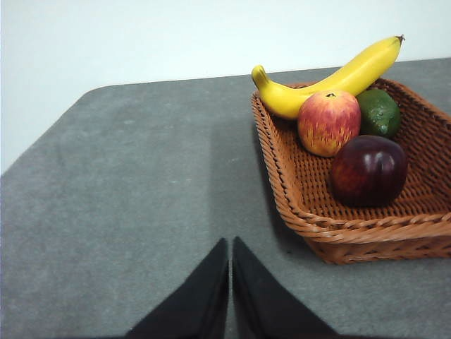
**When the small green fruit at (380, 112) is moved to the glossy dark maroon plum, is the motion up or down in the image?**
down

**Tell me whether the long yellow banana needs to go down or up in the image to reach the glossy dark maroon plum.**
down

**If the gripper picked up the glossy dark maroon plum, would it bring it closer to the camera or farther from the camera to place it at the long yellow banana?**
farther

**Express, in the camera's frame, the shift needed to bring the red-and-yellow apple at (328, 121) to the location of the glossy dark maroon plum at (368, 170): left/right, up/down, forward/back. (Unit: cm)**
right: 0.9 cm, down: 5.1 cm and back: 7.8 cm

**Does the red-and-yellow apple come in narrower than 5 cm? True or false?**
false

